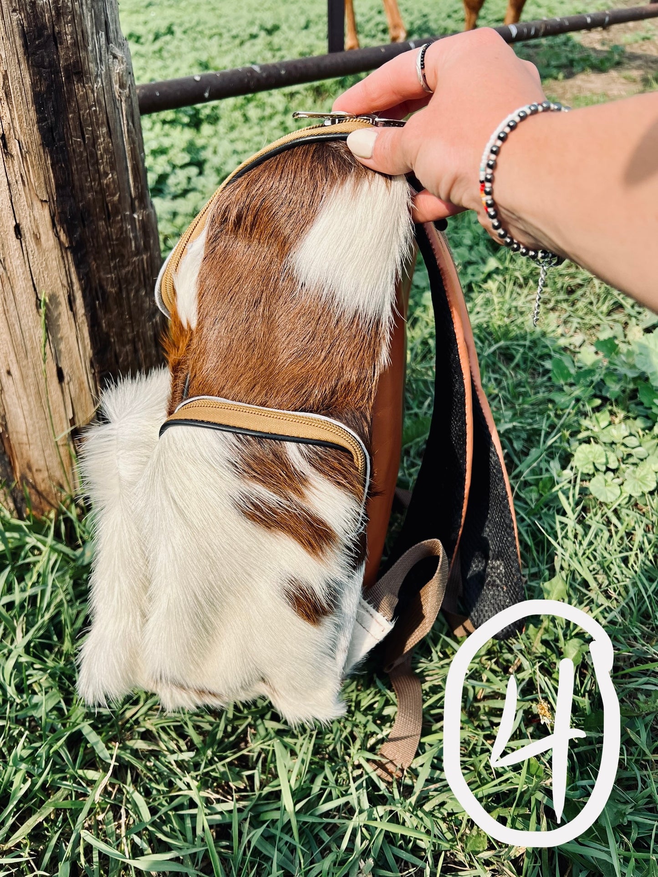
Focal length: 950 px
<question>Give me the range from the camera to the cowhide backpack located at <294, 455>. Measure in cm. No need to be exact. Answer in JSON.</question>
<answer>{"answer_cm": 53}</answer>
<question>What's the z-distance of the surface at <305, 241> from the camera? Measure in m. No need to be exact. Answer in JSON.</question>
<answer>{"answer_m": 0.52}</answer>
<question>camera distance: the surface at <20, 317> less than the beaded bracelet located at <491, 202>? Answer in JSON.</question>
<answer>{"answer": false}</answer>
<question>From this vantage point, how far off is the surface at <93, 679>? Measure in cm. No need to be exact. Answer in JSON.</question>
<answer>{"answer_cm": 59}</answer>
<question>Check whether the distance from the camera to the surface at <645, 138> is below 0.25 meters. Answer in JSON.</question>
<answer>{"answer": false}</answer>
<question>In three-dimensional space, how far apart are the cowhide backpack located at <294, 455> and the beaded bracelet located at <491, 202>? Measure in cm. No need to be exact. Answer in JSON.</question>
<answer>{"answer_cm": 17}</answer>
